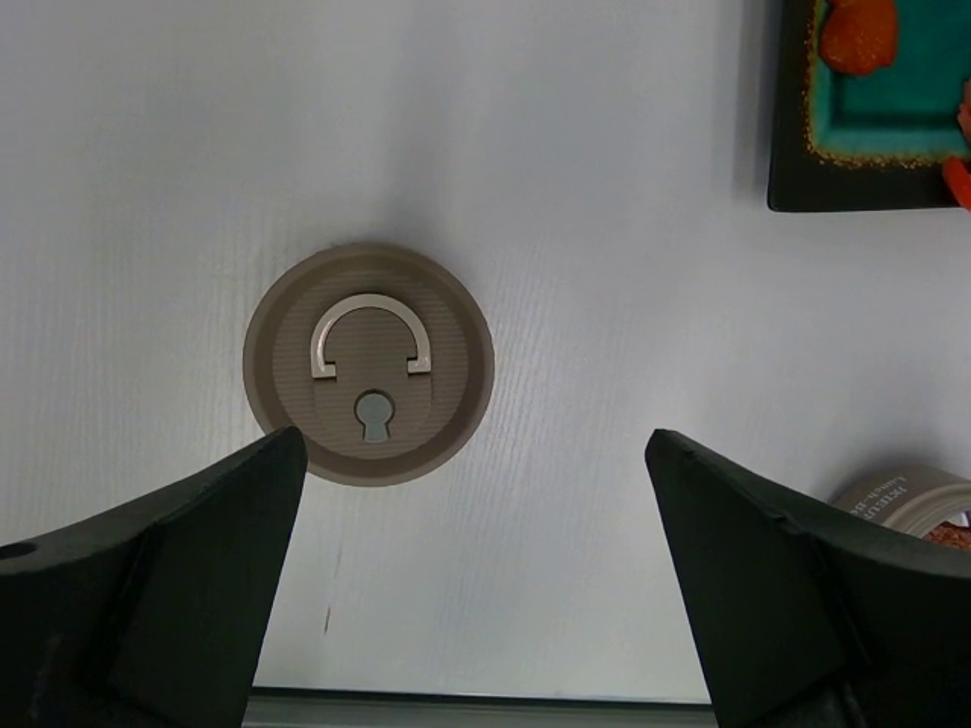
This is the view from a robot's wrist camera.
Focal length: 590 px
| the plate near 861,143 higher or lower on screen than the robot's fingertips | Higher. |
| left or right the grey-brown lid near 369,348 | Left. |
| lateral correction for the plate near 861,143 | Right. |
